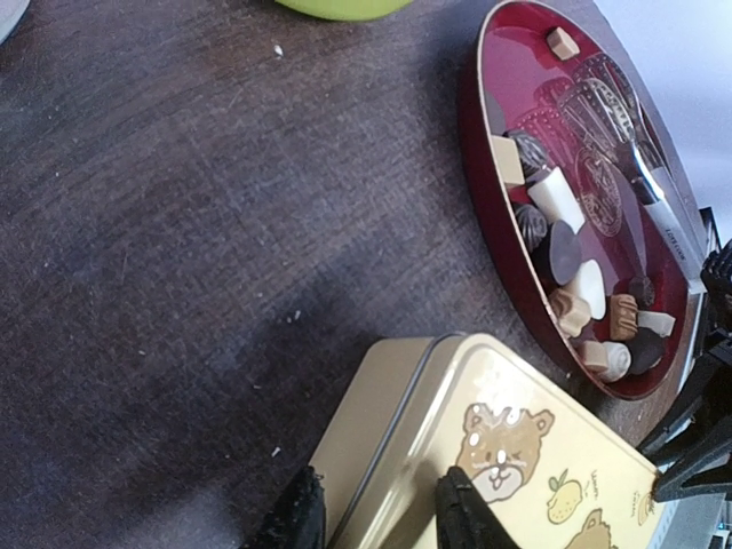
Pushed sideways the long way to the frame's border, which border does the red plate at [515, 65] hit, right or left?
left
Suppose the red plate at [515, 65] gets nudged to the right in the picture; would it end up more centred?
no
